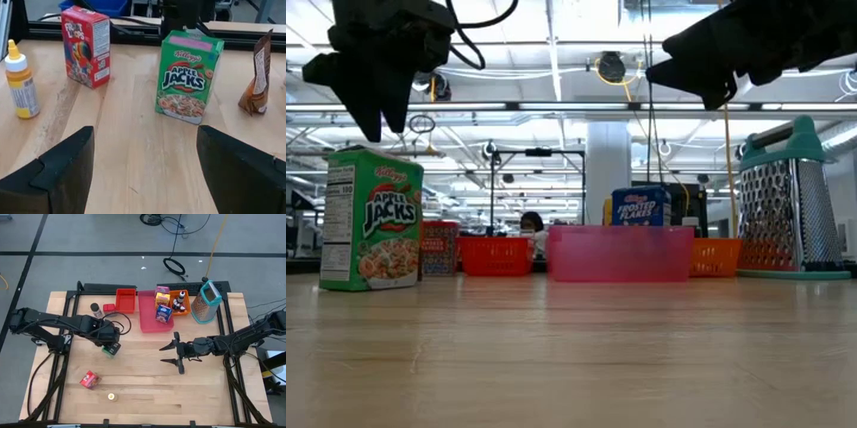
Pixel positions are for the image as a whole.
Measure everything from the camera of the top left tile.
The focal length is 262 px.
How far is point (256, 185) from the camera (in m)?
0.067
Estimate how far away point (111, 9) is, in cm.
220.7
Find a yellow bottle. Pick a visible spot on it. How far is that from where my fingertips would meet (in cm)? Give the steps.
Where the fingertips would meet: pixel (145, 136), depth ≈ 10.9 cm
Yellow bottle: pixel (22, 80), depth ≈ 35.4 cm
Ahead = object depth - fingertip depth = 35.4 - 10.9 = 24.5 cm
Right of the fingertips ≈ -14.4 cm
Down from the fingertips ≈ -3.5 cm
Total distance = sqrt(ahead^2 + right^2 + down^2) = sqrt(24.5^2 + (-14.4)^2 + (-3.5)^2) = 28.6 cm
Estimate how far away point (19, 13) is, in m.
0.590
